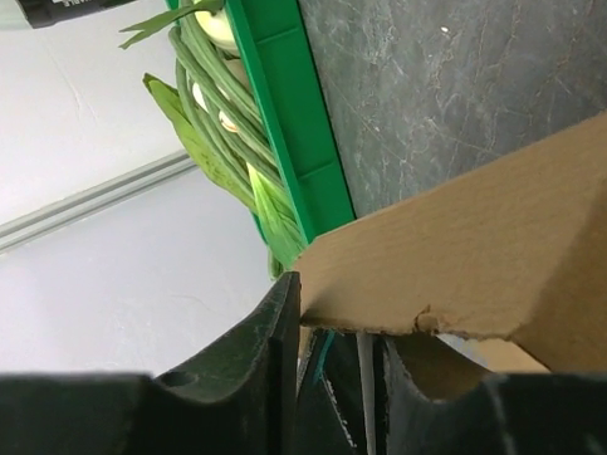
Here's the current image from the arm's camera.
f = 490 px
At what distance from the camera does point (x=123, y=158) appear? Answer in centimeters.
80 centimeters
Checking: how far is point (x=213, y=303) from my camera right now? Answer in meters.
0.77 meters
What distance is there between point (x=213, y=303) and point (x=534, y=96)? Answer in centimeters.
63 centimeters
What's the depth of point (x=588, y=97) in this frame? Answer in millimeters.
190 millimeters
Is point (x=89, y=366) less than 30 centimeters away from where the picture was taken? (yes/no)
no
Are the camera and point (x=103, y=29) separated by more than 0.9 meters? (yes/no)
no
